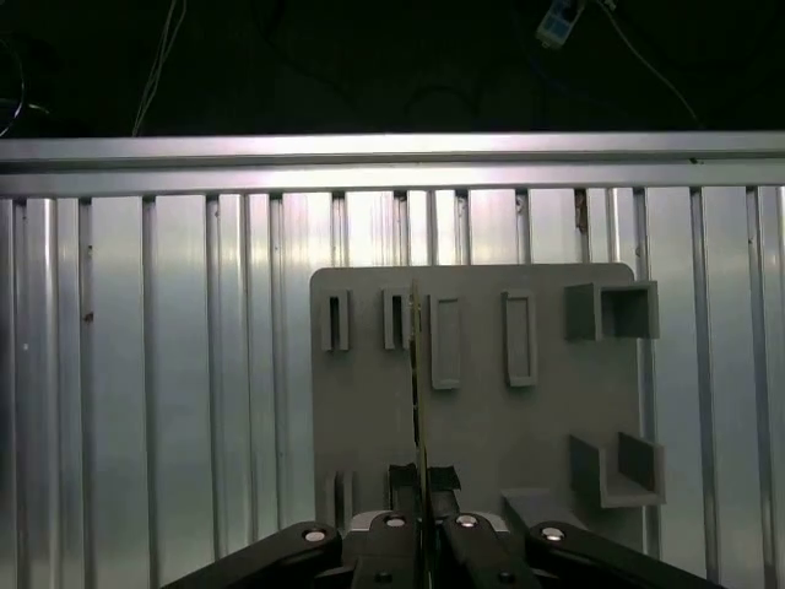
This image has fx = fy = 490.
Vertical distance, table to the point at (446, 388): 2.0cm
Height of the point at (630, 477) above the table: 2.3cm
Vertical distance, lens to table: 31.0cm
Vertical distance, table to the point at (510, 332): 1.6cm
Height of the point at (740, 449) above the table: 0.0cm
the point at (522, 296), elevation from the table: 2.0cm
